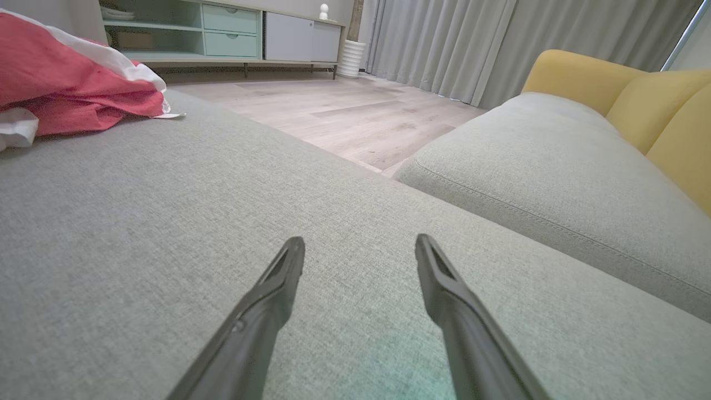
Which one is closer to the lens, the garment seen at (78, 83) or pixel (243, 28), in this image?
The closer one is the garment seen at (78, 83).

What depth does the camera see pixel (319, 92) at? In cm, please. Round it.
Pixel (319, 92) sits about 221cm away.

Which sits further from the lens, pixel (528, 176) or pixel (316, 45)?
Pixel (316, 45), I'd say.

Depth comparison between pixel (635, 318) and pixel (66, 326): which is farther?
The farther one is pixel (635, 318).

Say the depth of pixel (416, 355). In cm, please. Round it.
That's 12cm.

